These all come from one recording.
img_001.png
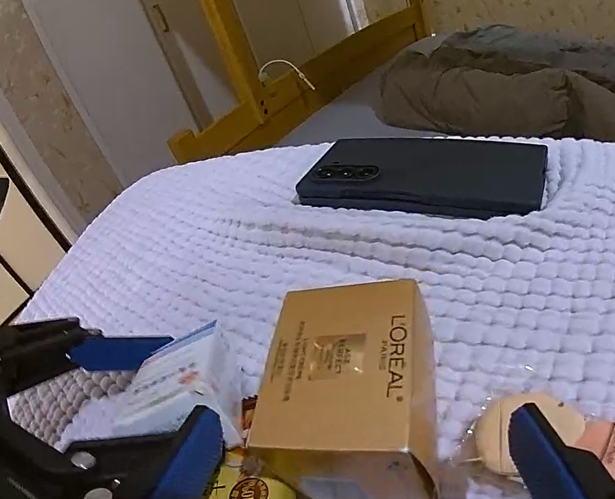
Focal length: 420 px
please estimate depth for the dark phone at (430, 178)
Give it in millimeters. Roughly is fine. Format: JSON {"value_mm": 238}
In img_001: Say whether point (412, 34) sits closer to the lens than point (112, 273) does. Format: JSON {"value": false}
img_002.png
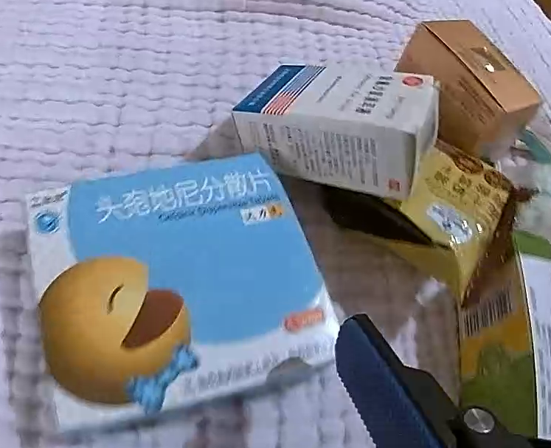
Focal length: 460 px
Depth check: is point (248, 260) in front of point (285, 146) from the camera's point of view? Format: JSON {"value": true}
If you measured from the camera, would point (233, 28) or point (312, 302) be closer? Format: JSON {"value": "point (312, 302)"}
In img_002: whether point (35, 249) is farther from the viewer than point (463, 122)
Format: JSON {"value": false}
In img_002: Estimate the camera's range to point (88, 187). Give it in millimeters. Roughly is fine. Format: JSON {"value_mm": 137}
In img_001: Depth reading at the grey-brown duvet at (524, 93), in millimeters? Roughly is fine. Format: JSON {"value_mm": 851}
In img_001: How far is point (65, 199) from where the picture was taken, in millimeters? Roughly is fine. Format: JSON {"value_mm": 1290}
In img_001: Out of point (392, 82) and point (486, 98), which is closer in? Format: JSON {"value": "point (486, 98)"}
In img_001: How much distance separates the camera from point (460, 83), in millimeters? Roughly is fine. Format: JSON {"value_mm": 1004}
